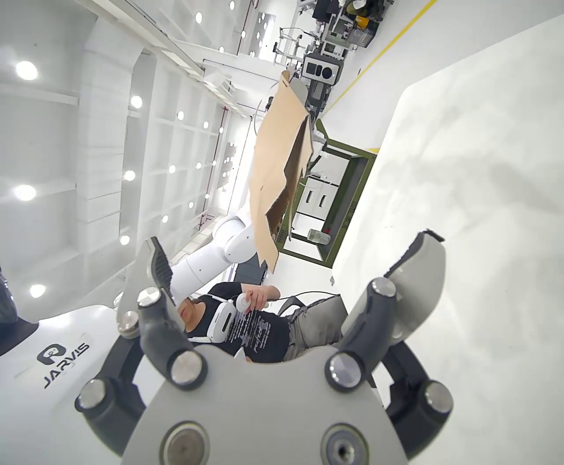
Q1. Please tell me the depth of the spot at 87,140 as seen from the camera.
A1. Roughly 3.518 metres.

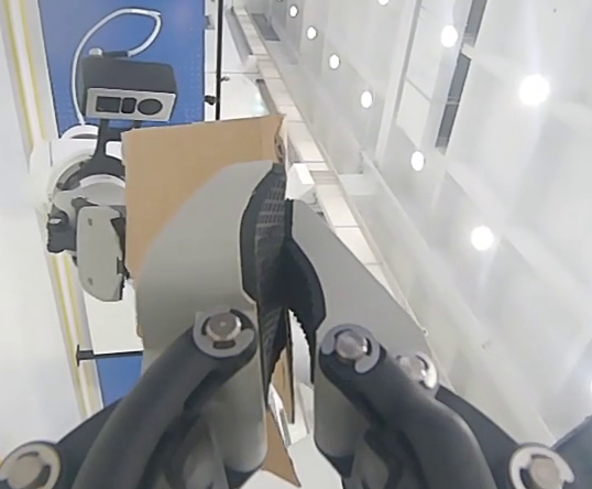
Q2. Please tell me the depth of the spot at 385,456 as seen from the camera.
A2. Roughly 0.082 metres.

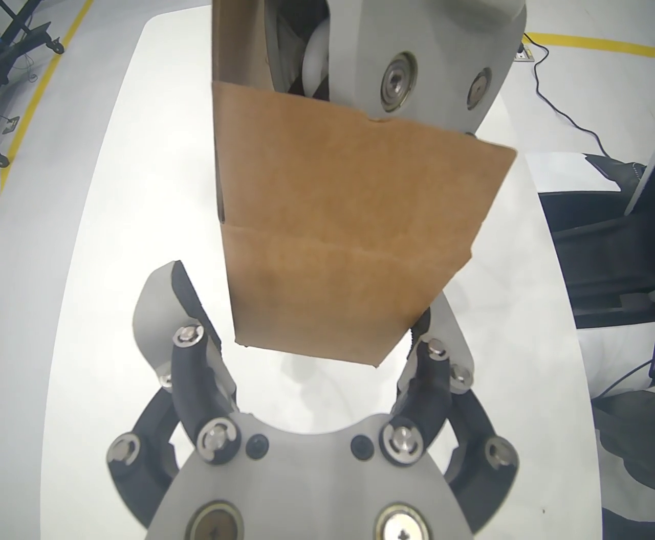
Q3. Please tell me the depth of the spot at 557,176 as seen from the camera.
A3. Roughly 0.539 metres.

